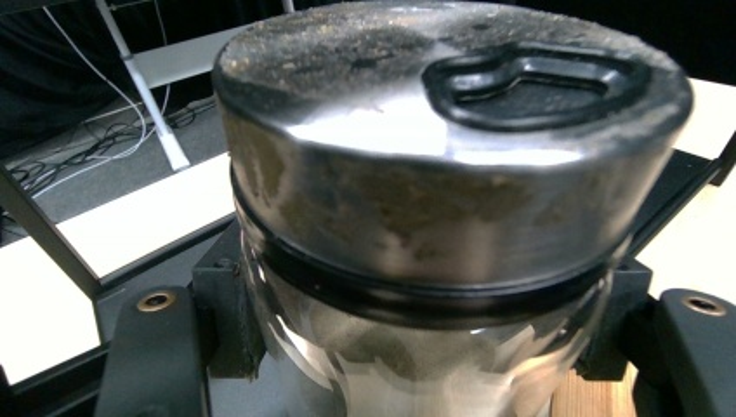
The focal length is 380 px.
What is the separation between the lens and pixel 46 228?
0.200 m

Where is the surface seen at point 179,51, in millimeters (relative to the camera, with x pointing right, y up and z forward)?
(-777, 649, 1543)

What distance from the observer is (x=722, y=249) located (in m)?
0.231

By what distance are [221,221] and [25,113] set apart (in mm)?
1960

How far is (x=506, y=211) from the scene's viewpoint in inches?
1.63

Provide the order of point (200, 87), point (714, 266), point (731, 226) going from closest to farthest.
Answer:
point (714, 266)
point (731, 226)
point (200, 87)

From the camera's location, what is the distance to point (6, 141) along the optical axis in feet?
5.332

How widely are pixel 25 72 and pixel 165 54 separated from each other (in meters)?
0.585

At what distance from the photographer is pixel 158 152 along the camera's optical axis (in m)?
1.687

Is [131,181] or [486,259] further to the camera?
[131,181]

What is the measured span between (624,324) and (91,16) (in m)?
2.028

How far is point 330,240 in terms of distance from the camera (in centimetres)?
4.8

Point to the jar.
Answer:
(434, 200)

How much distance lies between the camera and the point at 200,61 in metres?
1.603

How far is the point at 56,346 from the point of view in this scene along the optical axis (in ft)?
0.743

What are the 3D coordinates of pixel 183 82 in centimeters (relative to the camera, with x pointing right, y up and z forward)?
(-91.7, 62.6, 185.8)

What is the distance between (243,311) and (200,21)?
6.532 ft

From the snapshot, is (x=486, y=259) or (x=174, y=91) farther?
(x=174, y=91)
